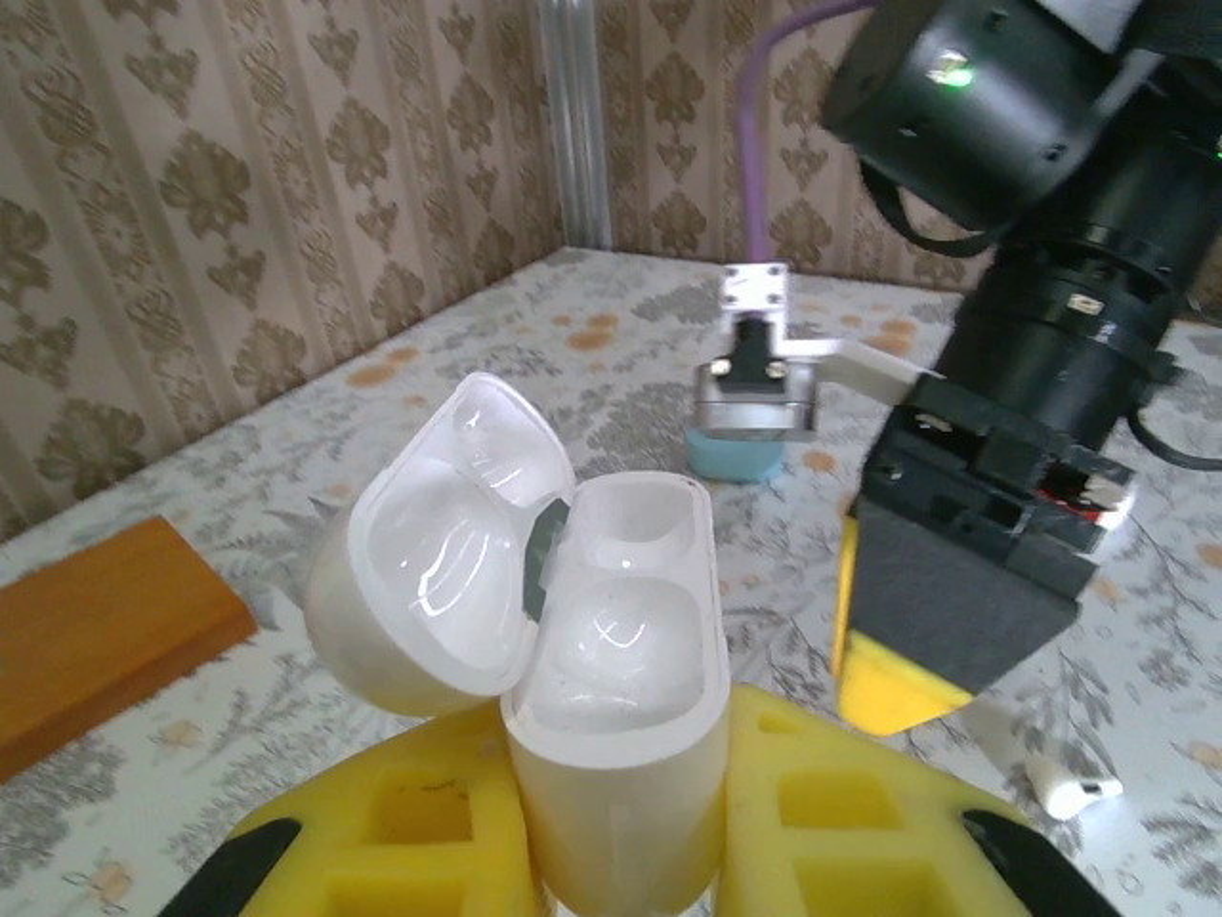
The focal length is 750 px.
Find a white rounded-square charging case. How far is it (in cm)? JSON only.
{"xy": [482, 577], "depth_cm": 7.4}
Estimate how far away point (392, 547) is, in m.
0.066
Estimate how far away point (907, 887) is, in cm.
5.6
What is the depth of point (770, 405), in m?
0.240
